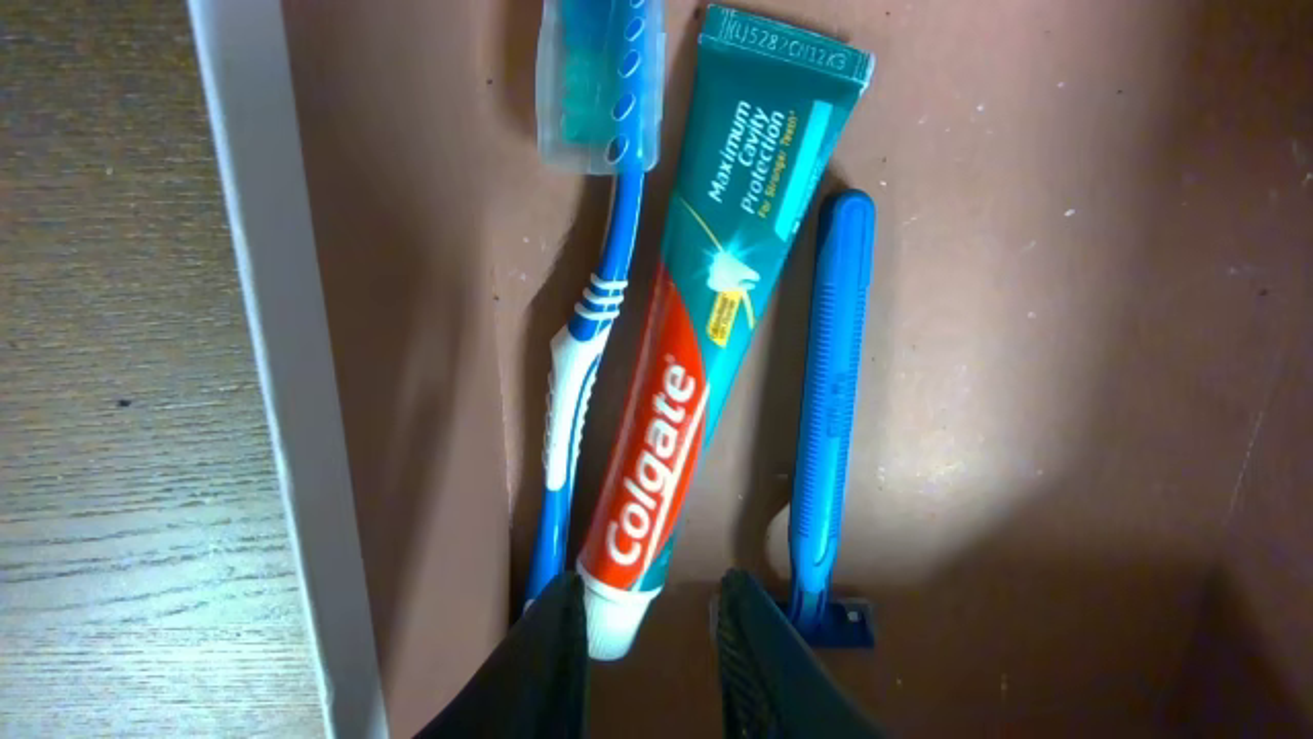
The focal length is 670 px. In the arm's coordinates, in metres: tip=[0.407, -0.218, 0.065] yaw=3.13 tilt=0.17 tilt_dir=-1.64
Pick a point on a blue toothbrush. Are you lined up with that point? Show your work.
Blue toothbrush: pixel (585, 352)
Where the gripper would land: (652, 456)
Error right in the picture ≈ -0.015 m
Error up in the picture ≈ 0.022 m
Picture right, in the arm's axes = (cos(yaw), sin(yaw)) = (cos(3.13), sin(3.13)) = (-1.000, 0.012)
Picture up, in the arm's axes = (-sin(yaw), cos(yaw)) = (-0.012, -1.000)
Move = error right × picture right + error up × picture up = -0.015 × (-1.000, 0.012) + 0.022 × (-0.012, -1.000) = (0.015, -0.022) m
Goal = tip + move = (0.407, -0.218) + (0.015, -0.022) = (0.422, -0.240) m
Length of the move = √(0.015² + (-0.022)²) = 0.027 m
Lined up (within 0.02 m)? 0.027 ≥ 0.02, so no
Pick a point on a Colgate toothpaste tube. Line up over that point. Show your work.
Colgate toothpaste tube: pixel (706, 308)
Where the gripper would land: (652, 456)
Error right in the picture ≈ 0.011 m
Error up in the picture ≈ 0.033 m
Picture right, in the arm's axes = (cos(yaw), sin(yaw)) = (cos(3.13), sin(3.13)) = (-1.000, 0.012)
Picture up, in the arm's axes = (-sin(yaw), cos(yaw)) = (-0.012, -1.000)
Move = error right × picture right + error up × picture up = 0.011 × (-1.000, 0.012) + 0.033 × (-0.012, -1.000) = (-0.011, -0.033) m
Goal = tip + move = (0.407, -0.218) + (-0.011, -0.033) = (0.396, -0.251) m
Length of the move = √((-0.011)² + (-0.033)²) = 0.035 m
Already lined up (within 0.02 m)? 0.035 ≥ 0.02, so no
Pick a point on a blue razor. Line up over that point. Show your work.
Blue razor: pixel (833, 391)
Where the gripper would land: (652, 456)
Error right in the picture ≈ 0.040 m
Error up in the picture ≈ 0.014 m
Picture right, in the arm's axes = (cos(yaw), sin(yaw)) = (cos(3.13), sin(3.13)) = (-1.000, 0.012)
Picture up, in the arm's axes = (-sin(yaw), cos(yaw)) = (-0.012, -1.000)
Move = error right × picture right + error up × picture up = 0.040 × (-1.000, 0.012) + 0.014 × (-0.012, -1.000) = (-0.040, -0.014) m
Goal = tip + move = (0.407, -0.218) + (-0.040, -0.014) = (0.367, -0.232) m
Length of the move = √((-0.040)² + (-0.014)²) = 0.042 m
Already lined up (within 0.02 m)? 0.042 ≥ 0.02, so no
